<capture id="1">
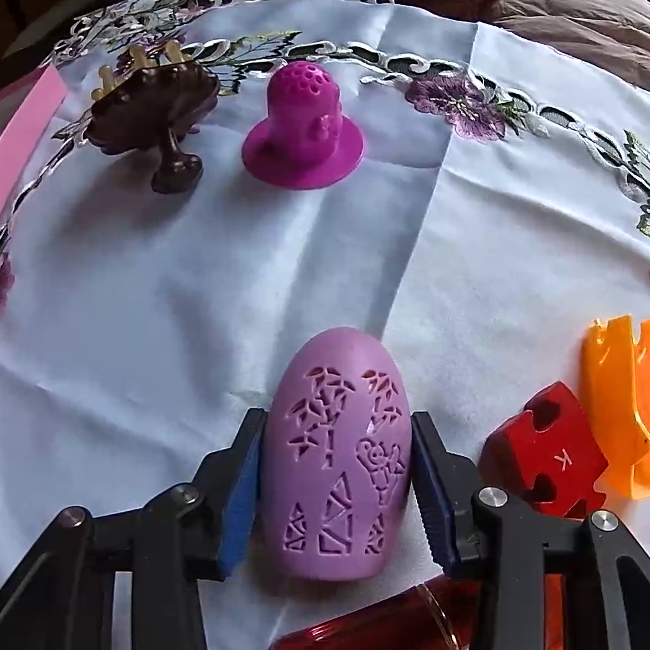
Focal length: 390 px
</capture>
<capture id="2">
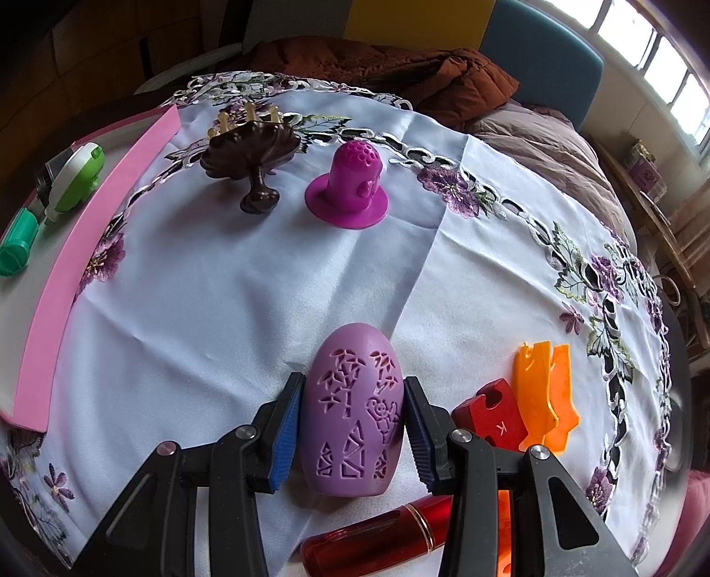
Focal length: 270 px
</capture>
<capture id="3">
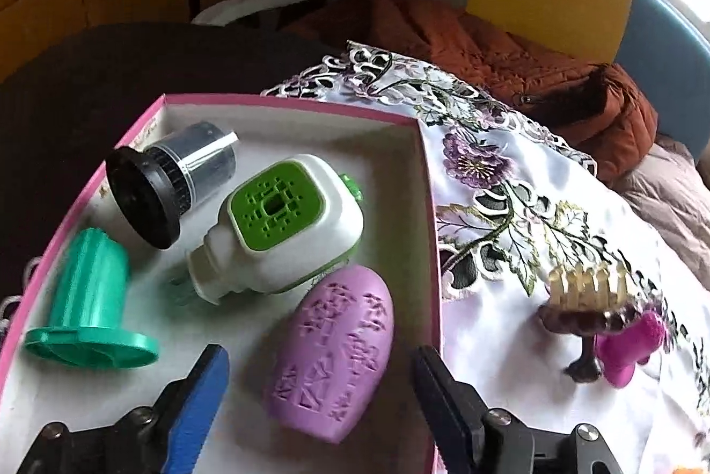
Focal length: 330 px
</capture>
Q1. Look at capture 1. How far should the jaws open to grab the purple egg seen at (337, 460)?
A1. ~1.6 inches.

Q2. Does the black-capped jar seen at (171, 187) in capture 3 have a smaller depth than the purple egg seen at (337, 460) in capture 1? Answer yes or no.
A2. No.

